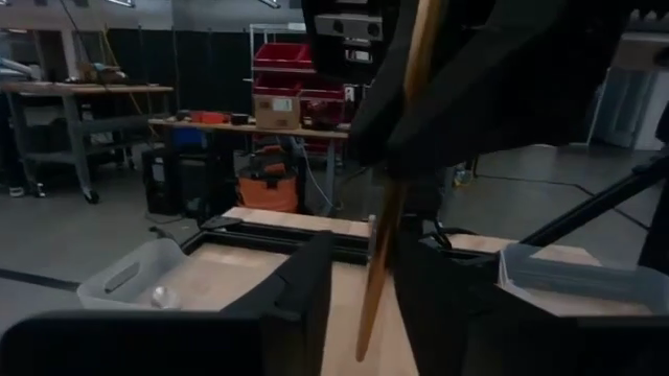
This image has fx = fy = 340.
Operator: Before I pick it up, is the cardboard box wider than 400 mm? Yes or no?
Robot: no
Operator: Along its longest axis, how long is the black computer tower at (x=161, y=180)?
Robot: 566 mm
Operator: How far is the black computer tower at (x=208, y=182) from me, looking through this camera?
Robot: 2736 mm
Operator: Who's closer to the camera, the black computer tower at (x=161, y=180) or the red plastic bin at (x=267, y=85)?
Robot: the black computer tower
